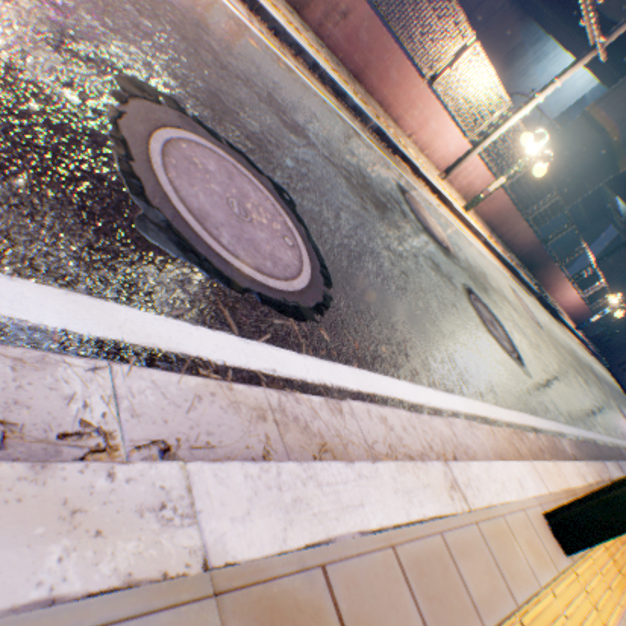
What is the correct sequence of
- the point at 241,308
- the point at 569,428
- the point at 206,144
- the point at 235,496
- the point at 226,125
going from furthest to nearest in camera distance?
1. the point at 569,428
2. the point at 226,125
3. the point at 206,144
4. the point at 241,308
5. the point at 235,496

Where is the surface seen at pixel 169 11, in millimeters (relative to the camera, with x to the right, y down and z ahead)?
(-1069, -2244, 3788)

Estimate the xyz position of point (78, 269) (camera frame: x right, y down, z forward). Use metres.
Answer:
(-0.69, -0.13, 1.46)

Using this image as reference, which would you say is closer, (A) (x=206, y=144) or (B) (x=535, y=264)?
(A) (x=206, y=144)

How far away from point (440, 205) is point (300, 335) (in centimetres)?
915

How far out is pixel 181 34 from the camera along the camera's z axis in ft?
12.1

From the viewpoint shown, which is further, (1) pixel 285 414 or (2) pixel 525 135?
(2) pixel 525 135

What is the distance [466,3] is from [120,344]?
25548 mm

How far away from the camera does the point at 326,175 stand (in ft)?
14.7

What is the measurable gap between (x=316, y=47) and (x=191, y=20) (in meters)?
4.65

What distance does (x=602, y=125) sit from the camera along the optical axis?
16861 millimetres

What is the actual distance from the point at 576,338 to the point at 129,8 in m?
23.6

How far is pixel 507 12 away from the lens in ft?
74.7

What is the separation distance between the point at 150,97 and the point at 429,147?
1064 centimetres

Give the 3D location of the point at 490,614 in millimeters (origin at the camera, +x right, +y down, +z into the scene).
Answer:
(602, 1024, 1573)

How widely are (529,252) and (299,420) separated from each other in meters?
18.5

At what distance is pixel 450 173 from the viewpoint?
12045 mm

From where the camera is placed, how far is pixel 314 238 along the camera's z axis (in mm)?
3184

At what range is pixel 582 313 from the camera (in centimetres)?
2560

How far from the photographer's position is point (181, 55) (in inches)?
133

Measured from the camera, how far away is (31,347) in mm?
1186

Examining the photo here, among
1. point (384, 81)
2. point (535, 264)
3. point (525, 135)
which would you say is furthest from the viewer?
point (535, 264)
